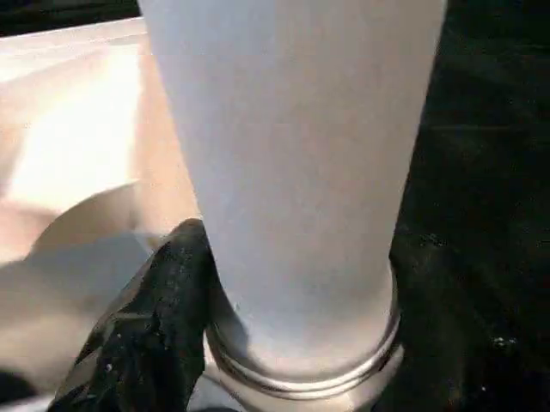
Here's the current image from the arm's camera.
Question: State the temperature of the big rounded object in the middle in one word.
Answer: Unknown

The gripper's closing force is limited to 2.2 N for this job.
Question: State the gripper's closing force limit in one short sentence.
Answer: The closing force limit is 2.2 N.

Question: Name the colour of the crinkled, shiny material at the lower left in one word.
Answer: Black

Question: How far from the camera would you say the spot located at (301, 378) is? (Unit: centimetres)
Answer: 8.2 cm

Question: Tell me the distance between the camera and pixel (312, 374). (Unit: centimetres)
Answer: 8.1 cm

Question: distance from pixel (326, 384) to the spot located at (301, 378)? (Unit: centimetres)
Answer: 0.6 cm

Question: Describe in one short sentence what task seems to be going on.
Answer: A tapered, rounded object seems to be being held or handled by the gripper.

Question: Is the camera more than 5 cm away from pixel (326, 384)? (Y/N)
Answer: Y

